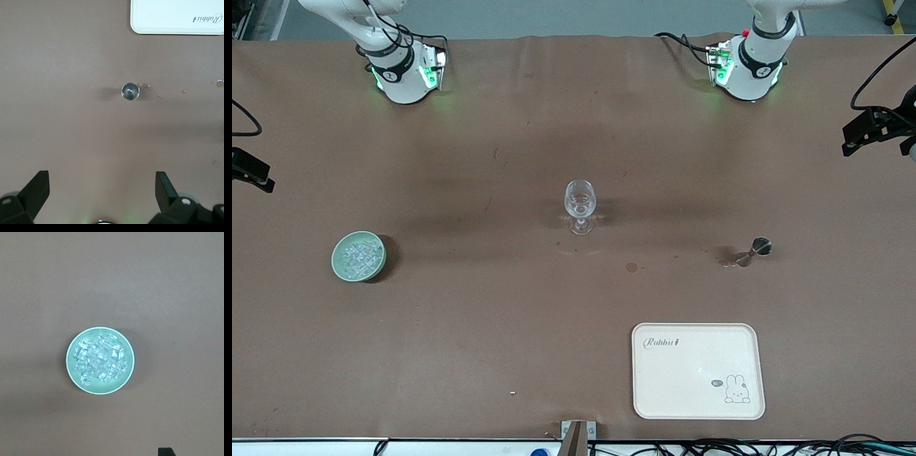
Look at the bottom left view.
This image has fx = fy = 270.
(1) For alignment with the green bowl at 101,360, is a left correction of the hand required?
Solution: No
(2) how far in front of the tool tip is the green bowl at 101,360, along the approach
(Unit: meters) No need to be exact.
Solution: 0.40
